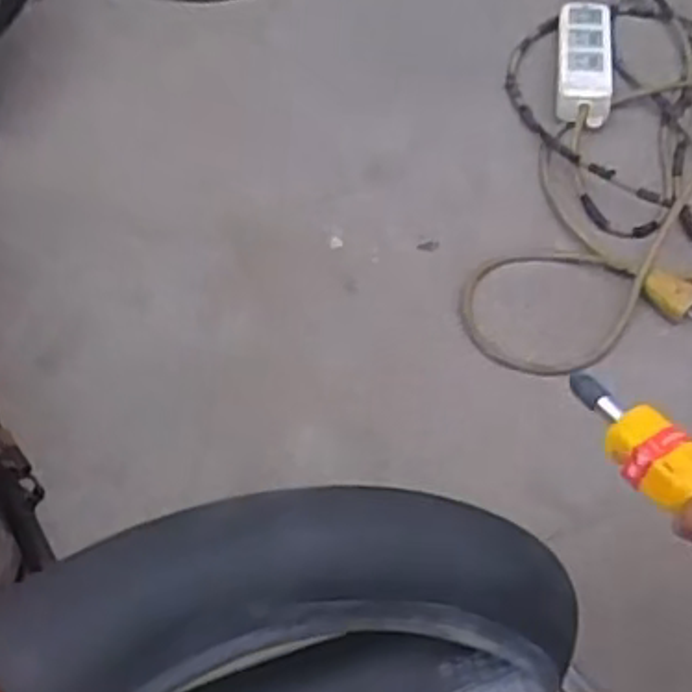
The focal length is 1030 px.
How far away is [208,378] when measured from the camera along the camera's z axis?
2.703ft

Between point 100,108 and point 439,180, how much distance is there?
1.125 feet

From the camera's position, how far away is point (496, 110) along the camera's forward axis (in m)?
1.109

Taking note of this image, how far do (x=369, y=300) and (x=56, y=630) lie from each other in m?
0.562

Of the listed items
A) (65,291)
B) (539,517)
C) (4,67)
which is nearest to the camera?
(539,517)

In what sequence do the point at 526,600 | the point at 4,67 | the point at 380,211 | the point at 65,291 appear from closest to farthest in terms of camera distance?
the point at 526,600
the point at 65,291
the point at 380,211
the point at 4,67

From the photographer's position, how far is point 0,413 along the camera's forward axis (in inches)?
31.62

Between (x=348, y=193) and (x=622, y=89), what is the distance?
0.348 m

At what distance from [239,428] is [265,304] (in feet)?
0.385

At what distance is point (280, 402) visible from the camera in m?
0.827

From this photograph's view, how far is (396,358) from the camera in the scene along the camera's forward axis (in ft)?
2.848

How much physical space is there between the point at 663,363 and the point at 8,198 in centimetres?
59.9

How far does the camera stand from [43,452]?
0.780 metres

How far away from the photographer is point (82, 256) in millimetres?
884

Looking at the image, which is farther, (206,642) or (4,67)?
(4,67)

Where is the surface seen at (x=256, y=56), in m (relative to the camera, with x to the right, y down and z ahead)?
(-0.093, -0.299, 1.132)

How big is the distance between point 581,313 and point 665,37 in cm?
45.7

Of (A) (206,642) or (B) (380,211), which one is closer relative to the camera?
(A) (206,642)

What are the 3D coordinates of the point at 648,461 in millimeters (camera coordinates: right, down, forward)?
(182, 70, 613)

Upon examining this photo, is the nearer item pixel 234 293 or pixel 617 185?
pixel 234 293

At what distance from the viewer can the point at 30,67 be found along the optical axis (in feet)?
3.553

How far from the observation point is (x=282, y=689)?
0.420 metres

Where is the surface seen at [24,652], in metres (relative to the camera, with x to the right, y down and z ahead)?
(-0.116, 0.110, 0.364)
